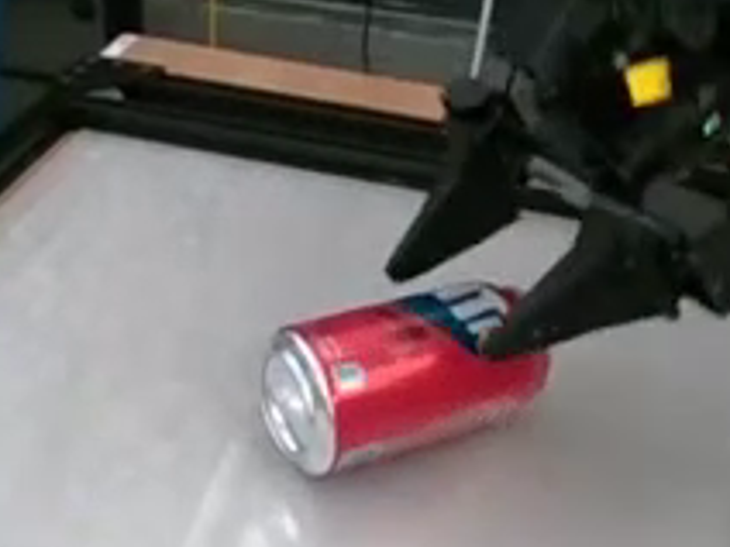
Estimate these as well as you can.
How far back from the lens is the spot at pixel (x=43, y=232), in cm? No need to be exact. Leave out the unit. 63
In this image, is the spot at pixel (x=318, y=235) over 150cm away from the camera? Nope
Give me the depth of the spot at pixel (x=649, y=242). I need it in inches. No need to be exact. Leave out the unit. 17
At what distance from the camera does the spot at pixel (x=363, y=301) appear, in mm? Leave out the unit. 605
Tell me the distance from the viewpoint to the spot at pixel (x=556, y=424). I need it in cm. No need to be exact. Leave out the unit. 53
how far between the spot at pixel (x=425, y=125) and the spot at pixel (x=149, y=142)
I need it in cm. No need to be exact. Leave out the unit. 18
